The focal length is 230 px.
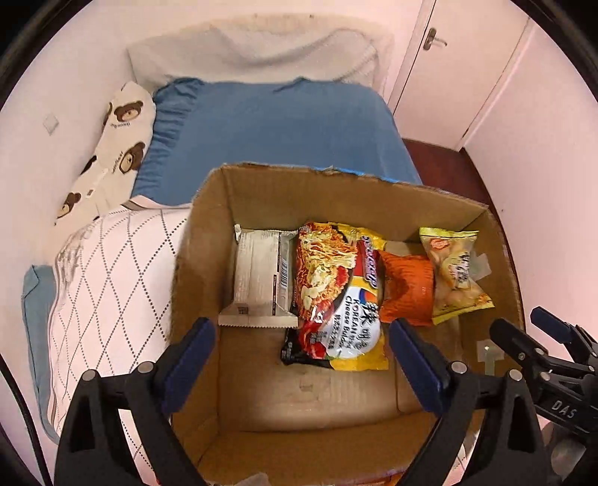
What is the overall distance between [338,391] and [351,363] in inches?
1.38

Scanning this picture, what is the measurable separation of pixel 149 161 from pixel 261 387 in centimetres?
96.7

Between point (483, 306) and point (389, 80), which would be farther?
point (389, 80)

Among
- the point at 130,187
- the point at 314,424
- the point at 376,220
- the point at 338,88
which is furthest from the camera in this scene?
the point at 338,88

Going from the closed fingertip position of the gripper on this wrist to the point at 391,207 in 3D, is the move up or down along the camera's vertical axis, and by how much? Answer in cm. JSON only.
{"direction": "up", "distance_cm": 8.5}

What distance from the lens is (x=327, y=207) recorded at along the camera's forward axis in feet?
0.767

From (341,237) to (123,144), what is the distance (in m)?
1.030

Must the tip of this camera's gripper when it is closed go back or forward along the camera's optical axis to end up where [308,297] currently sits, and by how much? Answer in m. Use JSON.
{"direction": "forward", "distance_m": 0.087}

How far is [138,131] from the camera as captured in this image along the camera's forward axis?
2.430 ft

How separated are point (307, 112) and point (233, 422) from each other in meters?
1.082

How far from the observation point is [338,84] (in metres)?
1.011

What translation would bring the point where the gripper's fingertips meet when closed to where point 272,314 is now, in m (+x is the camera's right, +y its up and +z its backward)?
(-0.025, -0.024, -0.088)

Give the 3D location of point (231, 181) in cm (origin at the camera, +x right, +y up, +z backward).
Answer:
(-6.1, 6.6, -19.8)

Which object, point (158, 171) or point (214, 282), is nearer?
point (214, 282)

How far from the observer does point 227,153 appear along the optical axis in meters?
0.793

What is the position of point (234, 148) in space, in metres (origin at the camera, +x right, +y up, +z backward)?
(-0.246, 0.408, -0.804)

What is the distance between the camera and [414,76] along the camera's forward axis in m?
1.022

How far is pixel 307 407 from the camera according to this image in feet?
0.653

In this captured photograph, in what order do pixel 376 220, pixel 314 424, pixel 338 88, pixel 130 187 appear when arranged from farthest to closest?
pixel 338 88, pixel 130 187, pixel 376 220, pixel 314 424

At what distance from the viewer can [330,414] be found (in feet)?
0.648

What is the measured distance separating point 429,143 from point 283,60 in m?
1.412

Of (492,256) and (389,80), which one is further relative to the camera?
(389,80)

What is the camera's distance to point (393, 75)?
103.3 centimetres

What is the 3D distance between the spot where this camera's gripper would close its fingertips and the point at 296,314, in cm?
9.7

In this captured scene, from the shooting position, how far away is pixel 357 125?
88.3cm

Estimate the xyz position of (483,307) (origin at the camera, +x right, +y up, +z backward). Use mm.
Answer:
(225, -65, -206)

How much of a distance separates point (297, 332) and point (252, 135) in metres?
0.846
